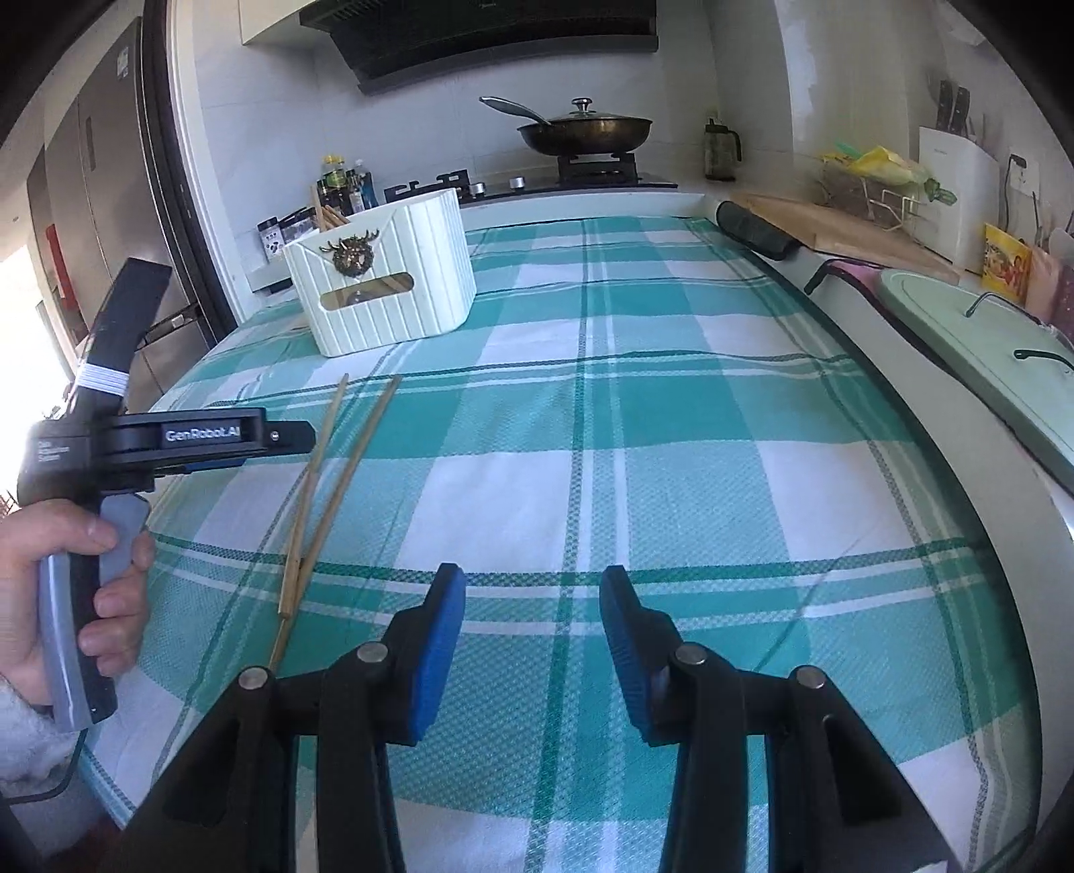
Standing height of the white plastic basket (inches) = 4.7
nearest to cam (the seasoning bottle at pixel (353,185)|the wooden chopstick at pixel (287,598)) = wooden chopstick
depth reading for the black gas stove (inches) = 29.7
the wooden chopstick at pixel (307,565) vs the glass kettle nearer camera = wooden chopstick
